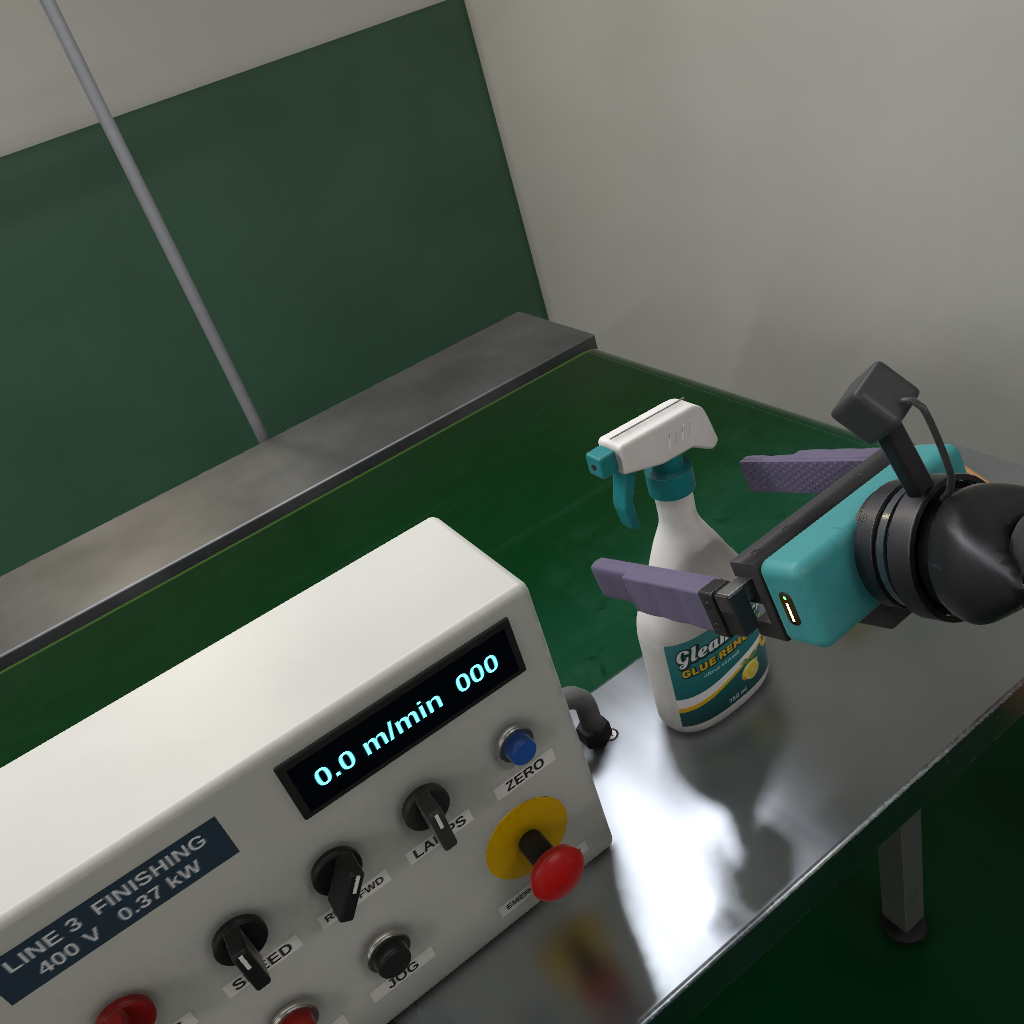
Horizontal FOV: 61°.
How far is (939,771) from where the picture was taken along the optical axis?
0.63 meters

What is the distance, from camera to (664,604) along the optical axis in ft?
1.62

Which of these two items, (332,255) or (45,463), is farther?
(332,255)

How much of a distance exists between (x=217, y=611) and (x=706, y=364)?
176.6 centimetres

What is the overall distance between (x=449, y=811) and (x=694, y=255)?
2.00 metres

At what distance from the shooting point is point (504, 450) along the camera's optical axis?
1.18 m

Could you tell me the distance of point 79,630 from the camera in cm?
109.4

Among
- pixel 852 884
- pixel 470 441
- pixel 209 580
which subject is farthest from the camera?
pixel 852 884

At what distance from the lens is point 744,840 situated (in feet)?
2.00

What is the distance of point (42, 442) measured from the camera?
2359mm

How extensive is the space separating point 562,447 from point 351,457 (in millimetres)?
330

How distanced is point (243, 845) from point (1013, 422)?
1742 mm

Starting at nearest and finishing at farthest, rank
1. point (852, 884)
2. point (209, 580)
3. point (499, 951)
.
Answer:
point (499, 951)
point (209, 580)
point (852, 884)

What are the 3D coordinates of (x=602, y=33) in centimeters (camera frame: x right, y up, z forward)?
(22.2, 117.5, 214.4)

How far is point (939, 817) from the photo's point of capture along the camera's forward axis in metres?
1.38

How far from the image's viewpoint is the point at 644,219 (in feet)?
7.78

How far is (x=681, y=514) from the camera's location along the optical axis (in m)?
0.61

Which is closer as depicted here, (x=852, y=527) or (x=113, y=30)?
(x=852, y=527)

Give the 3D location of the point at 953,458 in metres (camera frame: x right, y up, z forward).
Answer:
(0.229, 0.028, 0.452)

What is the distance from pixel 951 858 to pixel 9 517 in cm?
234.8

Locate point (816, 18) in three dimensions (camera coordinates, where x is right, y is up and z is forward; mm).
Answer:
(574, 931, 1647)

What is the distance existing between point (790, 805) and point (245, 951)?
378 mm

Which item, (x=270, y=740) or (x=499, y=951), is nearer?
(x=270, y=740)
